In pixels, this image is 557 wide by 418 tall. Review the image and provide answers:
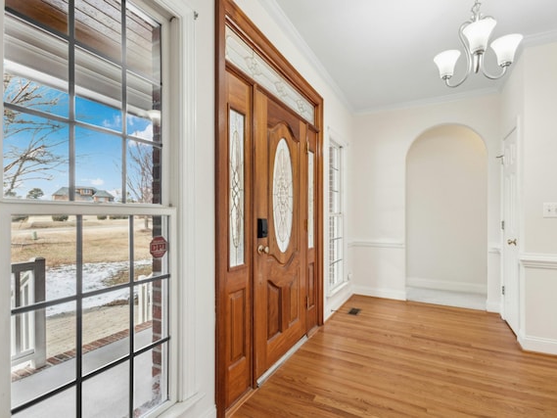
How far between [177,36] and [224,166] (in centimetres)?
69

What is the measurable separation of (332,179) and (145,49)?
9.75ft

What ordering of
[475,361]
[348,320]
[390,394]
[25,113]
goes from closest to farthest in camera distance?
[25,113] → [390,394] → [475,361] → [348,320]

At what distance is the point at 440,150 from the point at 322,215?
9.32 ft

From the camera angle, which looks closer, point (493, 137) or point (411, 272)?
point (493, 137)

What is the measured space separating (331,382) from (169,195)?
1799 mm

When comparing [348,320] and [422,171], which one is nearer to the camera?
[348,320]

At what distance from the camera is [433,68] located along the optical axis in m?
3.28

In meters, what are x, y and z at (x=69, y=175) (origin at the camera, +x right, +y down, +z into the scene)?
(-0.76, -0.12, 1.05)

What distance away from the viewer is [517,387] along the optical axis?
2.18 m

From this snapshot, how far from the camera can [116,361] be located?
1.21 m

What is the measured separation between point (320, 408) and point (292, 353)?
73 centimetres

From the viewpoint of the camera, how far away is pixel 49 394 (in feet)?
3.25

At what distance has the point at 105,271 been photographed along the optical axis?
1.17 metres

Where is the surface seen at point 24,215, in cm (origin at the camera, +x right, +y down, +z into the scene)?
(-80, 2, 91)

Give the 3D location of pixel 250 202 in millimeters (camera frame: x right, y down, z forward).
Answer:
(-200, -48, 2067)

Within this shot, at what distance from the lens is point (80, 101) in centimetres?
109

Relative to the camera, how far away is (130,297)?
1270 millimetres

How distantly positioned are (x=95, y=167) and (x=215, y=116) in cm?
76

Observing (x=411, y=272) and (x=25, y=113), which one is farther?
(x=411, y=272)

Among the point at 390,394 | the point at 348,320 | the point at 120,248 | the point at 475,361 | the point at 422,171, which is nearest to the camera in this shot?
the point at 120,248

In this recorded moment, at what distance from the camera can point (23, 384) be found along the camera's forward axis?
0.93 meters

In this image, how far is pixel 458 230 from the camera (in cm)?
483
